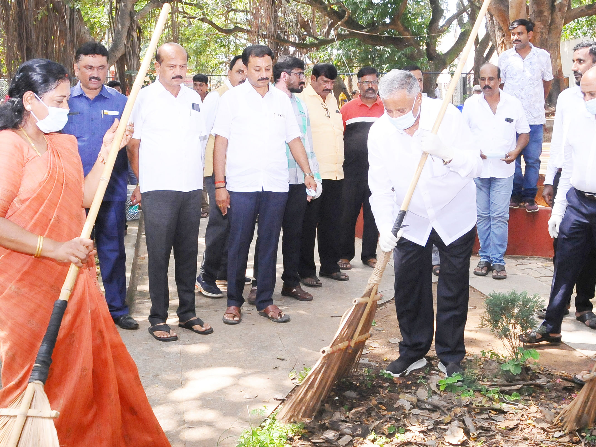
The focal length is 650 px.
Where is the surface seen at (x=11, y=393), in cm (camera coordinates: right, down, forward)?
(-122, 73, 276)

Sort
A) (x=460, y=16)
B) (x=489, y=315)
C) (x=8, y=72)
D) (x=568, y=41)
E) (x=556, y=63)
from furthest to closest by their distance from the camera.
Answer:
(x=568, y=41)
(x=460, y=16)
(x=556, y=63)
(x=8, y=72)
(x=489, y=315)

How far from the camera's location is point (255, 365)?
166 inches

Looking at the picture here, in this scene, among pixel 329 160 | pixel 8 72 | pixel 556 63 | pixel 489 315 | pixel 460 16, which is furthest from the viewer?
pixel 460 16

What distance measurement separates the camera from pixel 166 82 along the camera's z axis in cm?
457

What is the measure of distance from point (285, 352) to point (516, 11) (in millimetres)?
8277

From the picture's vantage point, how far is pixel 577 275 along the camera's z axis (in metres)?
4.46

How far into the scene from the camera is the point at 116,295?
196 inches

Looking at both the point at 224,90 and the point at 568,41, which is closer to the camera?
the point at 224,90

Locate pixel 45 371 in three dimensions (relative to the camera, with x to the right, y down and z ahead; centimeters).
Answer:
(-93, 55, 238)

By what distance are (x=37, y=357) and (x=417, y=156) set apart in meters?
2.35

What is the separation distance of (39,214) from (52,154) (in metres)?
0.29

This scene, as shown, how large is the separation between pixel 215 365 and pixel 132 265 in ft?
8.85

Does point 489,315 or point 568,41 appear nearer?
point 489,315

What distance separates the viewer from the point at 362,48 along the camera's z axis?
70.0 feet

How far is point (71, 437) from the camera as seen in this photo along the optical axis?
2.69 m

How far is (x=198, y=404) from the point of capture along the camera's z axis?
368 centimetres

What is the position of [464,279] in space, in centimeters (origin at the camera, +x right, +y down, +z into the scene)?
(101, 34, 391)

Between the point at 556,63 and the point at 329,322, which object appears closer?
the point at 329,322

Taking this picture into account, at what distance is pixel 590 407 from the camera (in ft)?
11.0

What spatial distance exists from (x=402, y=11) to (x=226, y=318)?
1600cm

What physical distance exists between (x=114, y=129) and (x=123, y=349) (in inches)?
46.4

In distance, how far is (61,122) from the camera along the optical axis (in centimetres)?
289
